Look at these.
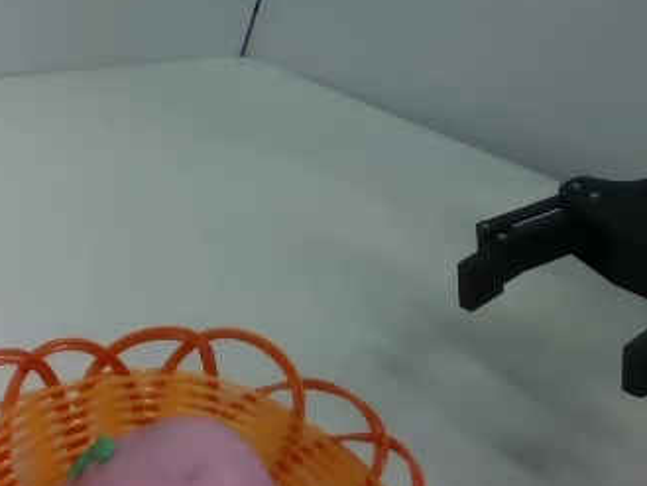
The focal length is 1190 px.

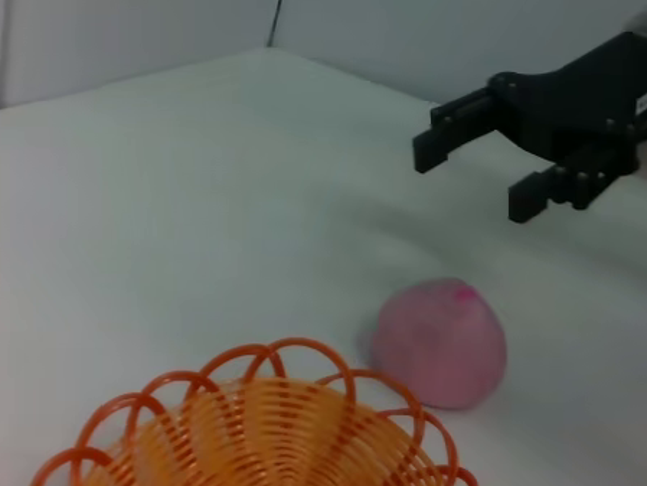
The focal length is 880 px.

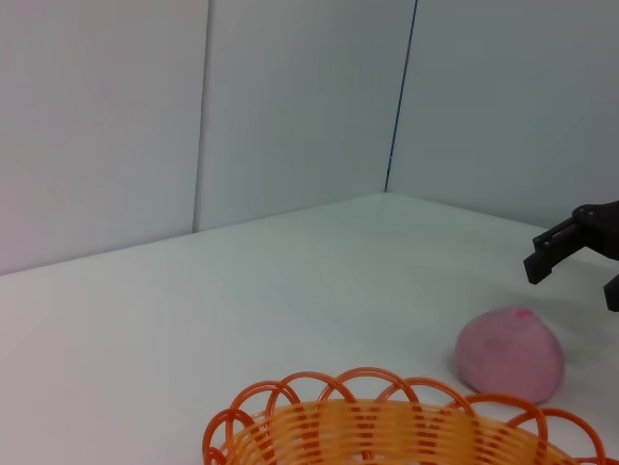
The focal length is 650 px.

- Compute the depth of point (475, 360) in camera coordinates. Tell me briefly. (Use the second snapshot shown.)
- Along the camera's viewing axis, point (475, 360) is 0.382 m out.
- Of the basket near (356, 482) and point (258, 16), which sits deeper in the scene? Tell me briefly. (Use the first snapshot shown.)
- Looking at the basket near (356, 482) and point (258, 16), the one further back is point (258, 16).
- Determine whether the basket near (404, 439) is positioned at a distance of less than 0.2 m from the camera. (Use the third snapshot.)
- No.
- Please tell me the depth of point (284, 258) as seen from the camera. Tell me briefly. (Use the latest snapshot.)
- The distance from the camera to point (284, 258) is 0.586 m.
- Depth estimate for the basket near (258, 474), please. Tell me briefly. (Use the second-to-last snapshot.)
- From where the picture was taken, the basket near (258, 474) is about 0.311 m away.
